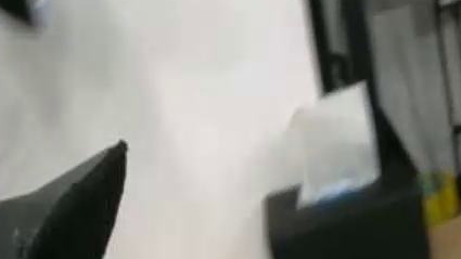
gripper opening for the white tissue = 9.8 cm.
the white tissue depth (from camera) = 67.7 cm.
